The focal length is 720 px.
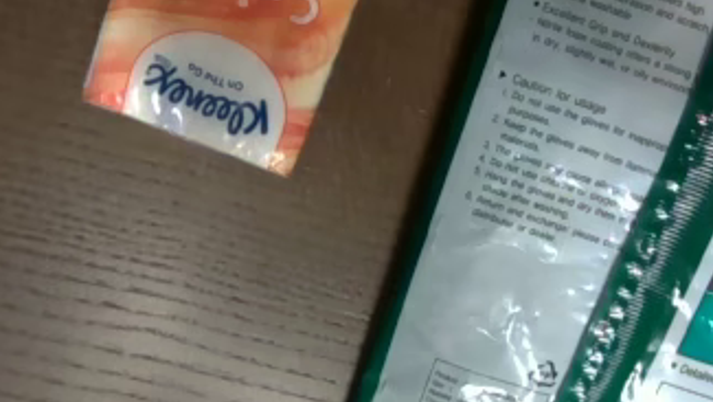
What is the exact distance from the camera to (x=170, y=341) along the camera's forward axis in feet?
0.69

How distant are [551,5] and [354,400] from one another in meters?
0.13

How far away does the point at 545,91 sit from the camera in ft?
0.59

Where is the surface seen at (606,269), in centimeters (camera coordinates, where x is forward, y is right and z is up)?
(18.6, 6.7, -1.8)

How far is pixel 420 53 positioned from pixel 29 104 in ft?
0.34

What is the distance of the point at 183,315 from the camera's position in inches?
8.25

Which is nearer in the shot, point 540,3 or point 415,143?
point 540,3

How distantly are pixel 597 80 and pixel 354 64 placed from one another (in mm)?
65

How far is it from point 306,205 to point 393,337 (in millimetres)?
45

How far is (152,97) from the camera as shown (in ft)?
0.56

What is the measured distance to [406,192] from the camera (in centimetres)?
20.9

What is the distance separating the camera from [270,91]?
17.0 centimetres

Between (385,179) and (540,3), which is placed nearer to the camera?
(540,3)

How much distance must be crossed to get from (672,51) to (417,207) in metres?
0.08

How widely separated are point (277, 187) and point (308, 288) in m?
0.03

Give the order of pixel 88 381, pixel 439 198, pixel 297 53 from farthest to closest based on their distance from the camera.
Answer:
pixel 88 381 → pixel 439 198 → pixel 297 53

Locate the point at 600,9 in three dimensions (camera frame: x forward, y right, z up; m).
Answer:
(0.176, 0.060, 0.047)

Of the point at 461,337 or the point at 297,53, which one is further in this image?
the point at 461,337

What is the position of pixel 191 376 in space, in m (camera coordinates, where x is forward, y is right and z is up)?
(0.214, -0.049, -0.053)

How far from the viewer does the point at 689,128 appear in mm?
177

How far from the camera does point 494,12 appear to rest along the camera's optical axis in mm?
182

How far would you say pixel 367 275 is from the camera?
0.21 meters

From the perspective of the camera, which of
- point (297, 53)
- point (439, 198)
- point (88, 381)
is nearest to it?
point (297, 53)
